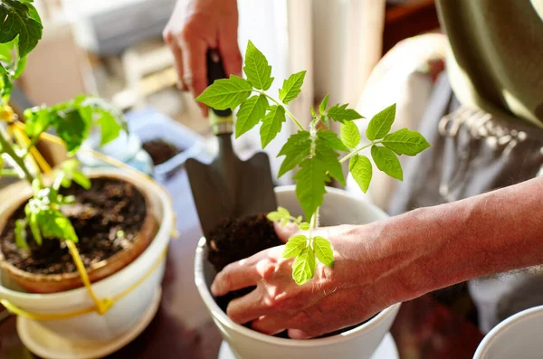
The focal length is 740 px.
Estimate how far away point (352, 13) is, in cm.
93.1
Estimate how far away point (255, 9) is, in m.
0.875
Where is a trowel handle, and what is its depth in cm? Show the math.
Position in the image: (218, 115)
Endpoints: (212, 49), (223, 133)
Size in pixels = sqrt((223 - 212)^2 + (133 - 49)^2) = 85 px
Physical size: about 8.6 cm
Depth = focal length * physical size / size in pixels = 740 * 8.6 / 85 = 74.9 cm
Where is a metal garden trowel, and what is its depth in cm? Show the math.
Position in the image: (228, 171)
Endpoints: (212, 50), (233, 216)
Size in pixels = sqrt((233 - 212)^2 + (216 - 50)^2) = 167 px
Physical size: about 17.3 cm
Depth = focal length * physical size / size in pixels = 740 * 17.3 / 167 = 76.7 cm
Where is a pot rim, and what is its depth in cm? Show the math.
Position in the image: (274, 339)
Endpoints: (196, 287), (394, 314)
Size in pixels = sqrt((394 - 196)^2 + (314 - 287)^2) = 200 px
Physical size: about 16.9 cm
Depth = focal length * physical size / size in pixels = 740 * 16.9 / 200 = 62.5 cm
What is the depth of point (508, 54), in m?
0.743
